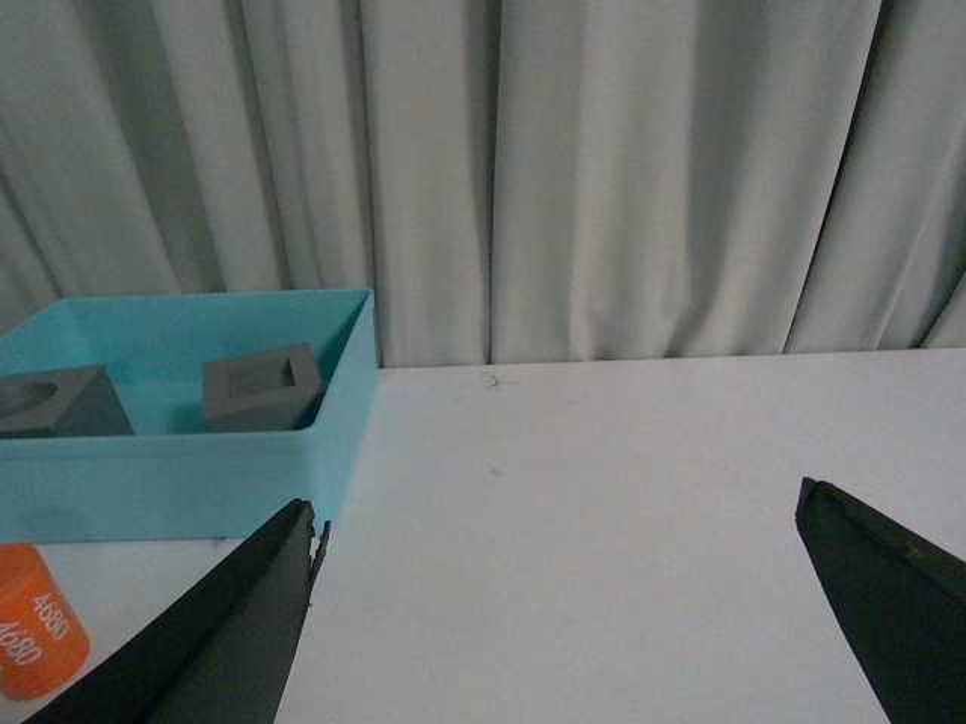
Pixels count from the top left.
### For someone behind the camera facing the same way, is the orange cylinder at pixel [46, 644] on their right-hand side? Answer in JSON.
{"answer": "no"}

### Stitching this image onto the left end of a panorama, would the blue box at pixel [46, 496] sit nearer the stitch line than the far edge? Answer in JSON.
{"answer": "no"}

